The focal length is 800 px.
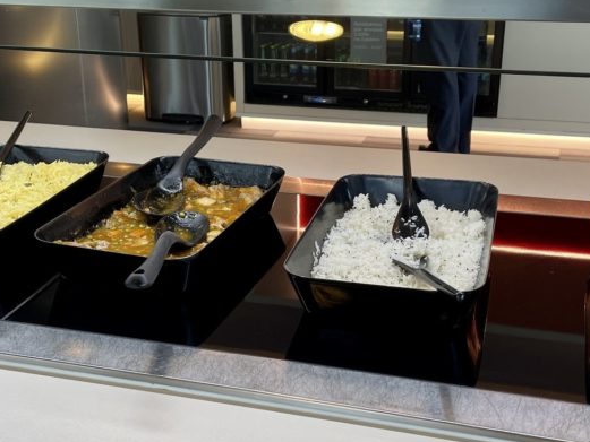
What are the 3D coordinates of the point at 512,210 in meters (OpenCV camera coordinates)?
(0.30, -0.01, 1.13)

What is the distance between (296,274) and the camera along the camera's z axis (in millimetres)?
820

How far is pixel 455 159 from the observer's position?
1.35 metres

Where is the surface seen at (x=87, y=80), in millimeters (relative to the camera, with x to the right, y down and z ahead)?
(-1041, -705, 3962)

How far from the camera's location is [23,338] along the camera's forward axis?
87cm

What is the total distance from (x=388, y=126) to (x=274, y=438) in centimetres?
337

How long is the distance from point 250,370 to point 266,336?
0.21ft

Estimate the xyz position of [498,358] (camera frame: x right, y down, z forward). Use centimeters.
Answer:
(21, 14, 82)

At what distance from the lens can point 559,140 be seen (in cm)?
404

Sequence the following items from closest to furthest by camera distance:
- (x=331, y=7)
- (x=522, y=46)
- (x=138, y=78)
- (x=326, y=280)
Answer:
1. (x=331, y=7)
2. (x=326, y=280)
3. (x=522, y=46)
4. (x=138, y=78)

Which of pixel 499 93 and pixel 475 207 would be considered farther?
pixel 499 93

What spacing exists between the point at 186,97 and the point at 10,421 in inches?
143

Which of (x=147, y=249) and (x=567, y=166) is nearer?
(x=147, y=249)

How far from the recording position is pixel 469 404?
76 cm

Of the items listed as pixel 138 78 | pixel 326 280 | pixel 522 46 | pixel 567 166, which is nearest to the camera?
pixel 326 280

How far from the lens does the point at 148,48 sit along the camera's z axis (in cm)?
433

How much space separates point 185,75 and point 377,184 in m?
3.33

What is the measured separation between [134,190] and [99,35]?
3083mm

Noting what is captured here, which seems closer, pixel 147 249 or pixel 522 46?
pixel 147 249

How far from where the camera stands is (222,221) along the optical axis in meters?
1.02

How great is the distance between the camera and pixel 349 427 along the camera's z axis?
2.49ft

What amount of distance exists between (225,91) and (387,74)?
92 centimetres

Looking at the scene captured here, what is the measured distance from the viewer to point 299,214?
3.79 ft
